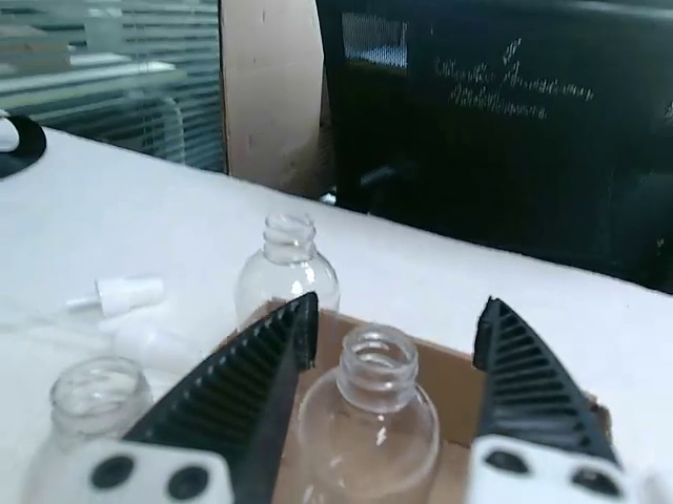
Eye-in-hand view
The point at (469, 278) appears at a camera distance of 47.2 cm.
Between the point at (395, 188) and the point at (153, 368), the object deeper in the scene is the point at (395, 188).
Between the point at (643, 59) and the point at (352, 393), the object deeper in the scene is the point at (643, 59).
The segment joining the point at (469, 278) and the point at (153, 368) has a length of 30.2 cm.
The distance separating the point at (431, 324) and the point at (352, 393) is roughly 23.4 cm.
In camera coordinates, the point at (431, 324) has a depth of 38.7 cm.
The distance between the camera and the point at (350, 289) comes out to 42.7 cm.
